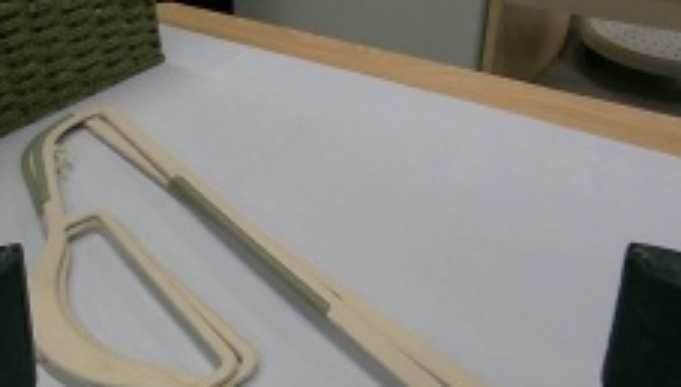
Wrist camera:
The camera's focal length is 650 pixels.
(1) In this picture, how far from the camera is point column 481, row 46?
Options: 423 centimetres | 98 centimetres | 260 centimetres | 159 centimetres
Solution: 159 centimetres
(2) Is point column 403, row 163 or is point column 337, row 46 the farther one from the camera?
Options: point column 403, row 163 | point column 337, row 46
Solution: point column 337, row 46
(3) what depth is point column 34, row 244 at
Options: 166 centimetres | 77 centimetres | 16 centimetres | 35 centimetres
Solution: 35 centimetres
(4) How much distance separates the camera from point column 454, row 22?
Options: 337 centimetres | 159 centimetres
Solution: 159 centimetres
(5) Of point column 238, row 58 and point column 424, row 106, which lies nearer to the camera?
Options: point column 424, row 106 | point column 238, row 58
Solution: point column 424, row 106
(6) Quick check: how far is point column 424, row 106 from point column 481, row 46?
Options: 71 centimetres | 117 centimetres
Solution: 117 centimetres
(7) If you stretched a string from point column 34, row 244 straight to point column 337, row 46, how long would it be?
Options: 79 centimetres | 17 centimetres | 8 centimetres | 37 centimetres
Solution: 37 centimetres
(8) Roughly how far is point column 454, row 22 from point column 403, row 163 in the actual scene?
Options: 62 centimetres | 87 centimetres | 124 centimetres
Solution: 124 centimetres
